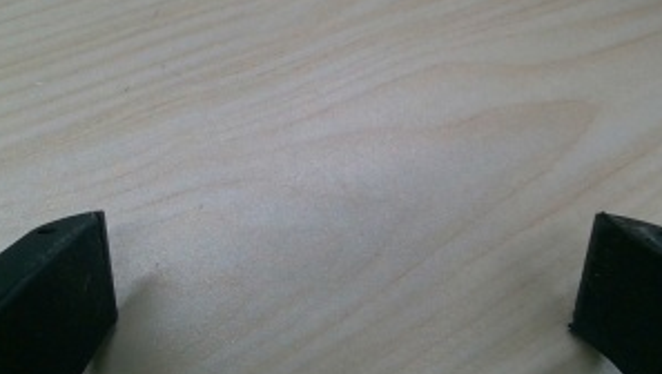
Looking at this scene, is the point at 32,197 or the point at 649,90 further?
the point at 649,90

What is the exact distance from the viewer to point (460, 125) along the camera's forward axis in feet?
0.394

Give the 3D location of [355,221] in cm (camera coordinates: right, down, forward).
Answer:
(0.5, 0.8, 10.7)

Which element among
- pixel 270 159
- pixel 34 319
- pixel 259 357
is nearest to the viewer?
pixel 34 319

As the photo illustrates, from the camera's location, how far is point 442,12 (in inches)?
5.44

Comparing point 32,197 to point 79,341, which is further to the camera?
point 32,197

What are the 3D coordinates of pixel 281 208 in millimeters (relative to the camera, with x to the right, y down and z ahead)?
(-11, 5, 108)

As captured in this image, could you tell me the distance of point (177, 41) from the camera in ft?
0.427

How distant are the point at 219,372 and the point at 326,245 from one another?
34mm

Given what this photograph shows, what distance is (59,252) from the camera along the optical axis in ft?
0.222

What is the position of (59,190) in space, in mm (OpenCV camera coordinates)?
(-63, 1, 108)

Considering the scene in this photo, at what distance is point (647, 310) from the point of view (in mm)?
72

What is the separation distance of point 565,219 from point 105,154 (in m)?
0.106

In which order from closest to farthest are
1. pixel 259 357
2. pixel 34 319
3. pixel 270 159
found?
pixel 34 319
pixel 259 357
pixel 270 159

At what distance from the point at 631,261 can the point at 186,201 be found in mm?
85

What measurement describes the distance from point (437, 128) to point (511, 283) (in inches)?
1.59

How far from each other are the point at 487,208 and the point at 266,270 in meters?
0.051

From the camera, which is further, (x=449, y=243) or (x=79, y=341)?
(x=449, y=243)

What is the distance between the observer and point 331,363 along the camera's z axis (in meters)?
0.093

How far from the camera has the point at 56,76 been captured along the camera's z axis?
0.123 meters

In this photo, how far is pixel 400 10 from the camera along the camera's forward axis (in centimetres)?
13.8

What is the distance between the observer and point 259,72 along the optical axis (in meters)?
0.126
